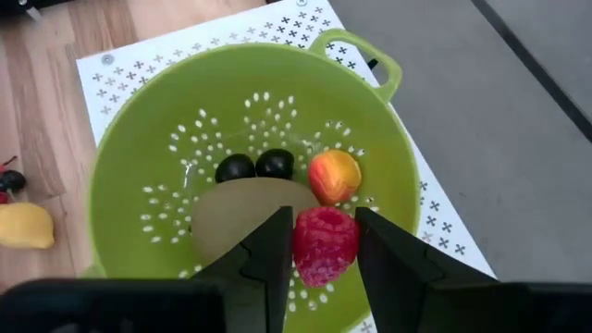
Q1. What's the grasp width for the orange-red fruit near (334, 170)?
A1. approx. 0.031 meters

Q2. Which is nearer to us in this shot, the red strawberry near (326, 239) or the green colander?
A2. the red strawberry

